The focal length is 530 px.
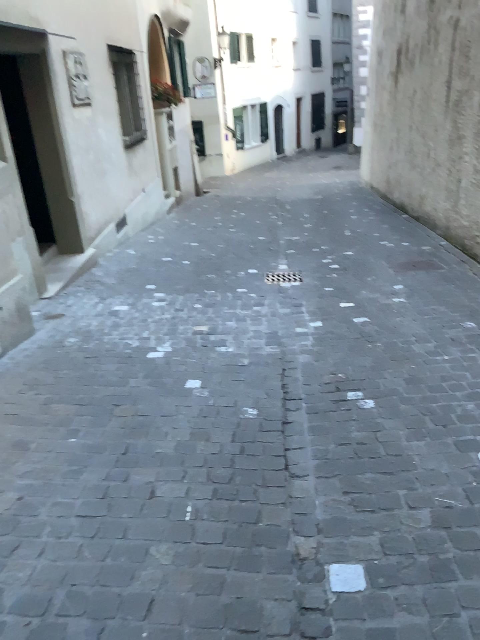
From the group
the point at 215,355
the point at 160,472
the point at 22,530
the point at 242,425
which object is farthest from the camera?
the point at 215,355

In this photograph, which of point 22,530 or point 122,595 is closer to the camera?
point 122,595

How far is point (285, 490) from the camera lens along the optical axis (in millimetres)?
2033

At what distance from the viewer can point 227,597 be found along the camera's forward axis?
1.54 metres

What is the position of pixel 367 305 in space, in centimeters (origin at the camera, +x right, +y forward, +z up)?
(101, 418, 6)

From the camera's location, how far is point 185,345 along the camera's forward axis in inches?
139

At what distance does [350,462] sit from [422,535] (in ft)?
1.55

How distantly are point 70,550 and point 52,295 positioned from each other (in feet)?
10.5

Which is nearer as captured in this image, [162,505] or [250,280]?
[162,505]

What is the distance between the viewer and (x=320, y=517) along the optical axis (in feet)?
6.11

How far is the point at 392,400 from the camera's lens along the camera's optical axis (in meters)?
2.64

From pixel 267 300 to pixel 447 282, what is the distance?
1.77m

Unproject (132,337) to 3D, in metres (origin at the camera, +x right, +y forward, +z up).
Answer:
(-0.74, 3.71, -0.17)

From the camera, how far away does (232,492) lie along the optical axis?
6.66 ft

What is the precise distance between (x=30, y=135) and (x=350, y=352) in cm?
356

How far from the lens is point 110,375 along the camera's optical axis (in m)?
3.08

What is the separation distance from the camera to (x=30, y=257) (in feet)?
12.1

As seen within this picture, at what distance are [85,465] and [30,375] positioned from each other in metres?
1.13

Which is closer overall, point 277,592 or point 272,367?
point 277,592

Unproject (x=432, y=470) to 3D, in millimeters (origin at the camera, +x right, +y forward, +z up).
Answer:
(753, 2064, -610)

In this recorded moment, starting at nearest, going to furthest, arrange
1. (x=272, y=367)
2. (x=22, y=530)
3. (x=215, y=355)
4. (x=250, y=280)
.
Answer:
(x=22, y=530) < (x=272, y=367) < (x=215, y=355) < (x=250, y=280)

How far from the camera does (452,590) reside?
1520 mm

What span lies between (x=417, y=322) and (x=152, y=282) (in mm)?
2332
